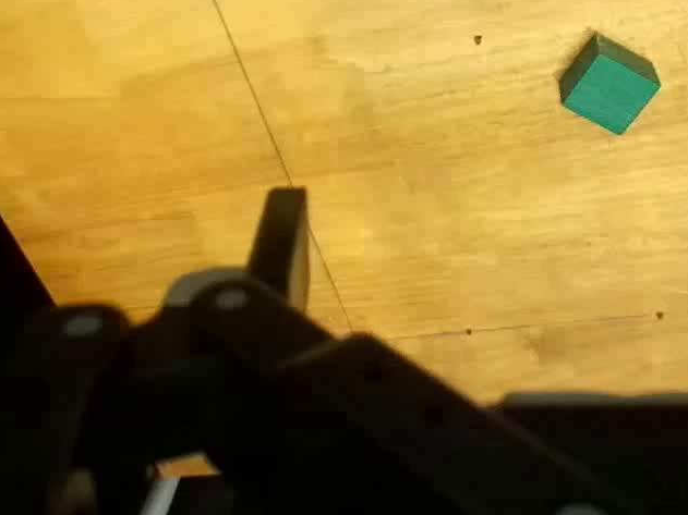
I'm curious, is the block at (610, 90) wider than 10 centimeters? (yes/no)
no

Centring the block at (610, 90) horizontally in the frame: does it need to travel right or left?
left

